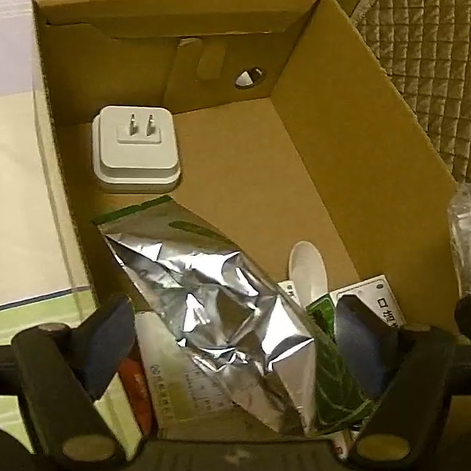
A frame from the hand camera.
(1) Tell me the width of the white plug adapter in the real world. Report lengths in m. No need to be exact. Just the number.
Solution: 0.06
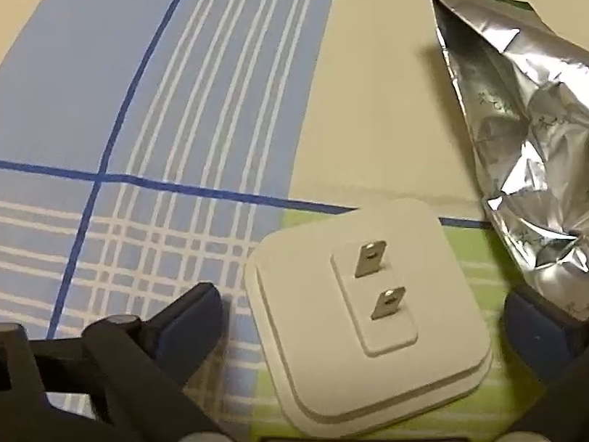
(2) Tell me the width of the white charger in the real world. Report lengths in m. No need to be exact. Just the number.
Solution: 0.06
